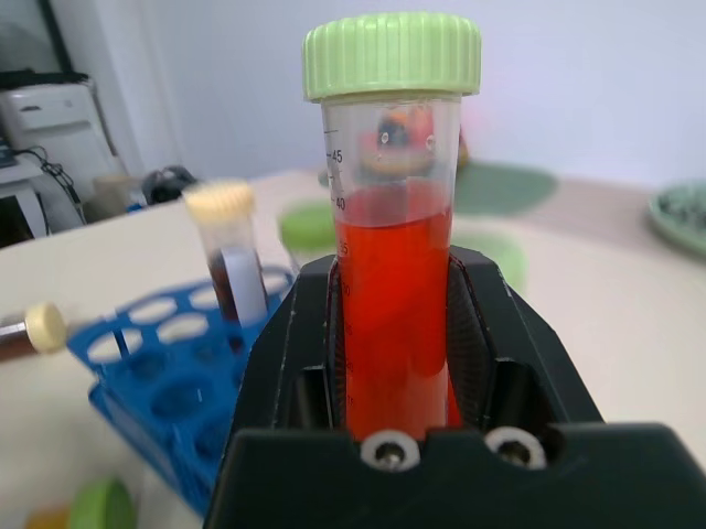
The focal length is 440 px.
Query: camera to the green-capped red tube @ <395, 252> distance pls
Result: 3.2 in.
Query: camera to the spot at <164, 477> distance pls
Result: 7.8 in.
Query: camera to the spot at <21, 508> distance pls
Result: 7.9 in.
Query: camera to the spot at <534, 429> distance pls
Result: 2.5 in.
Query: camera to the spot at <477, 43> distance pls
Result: 2.9 in.
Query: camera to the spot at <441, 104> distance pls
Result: 2.9 in.
